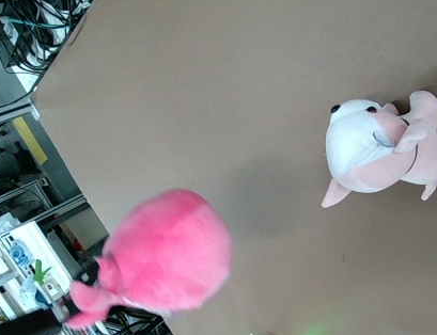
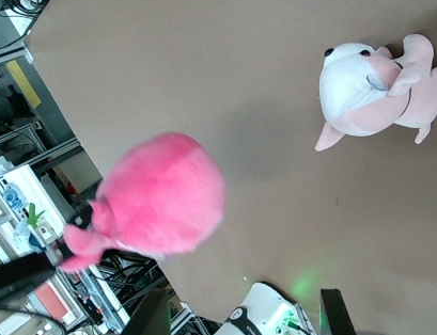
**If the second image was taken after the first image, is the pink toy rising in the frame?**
yes

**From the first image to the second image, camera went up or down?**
down

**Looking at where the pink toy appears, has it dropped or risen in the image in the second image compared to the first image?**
risen

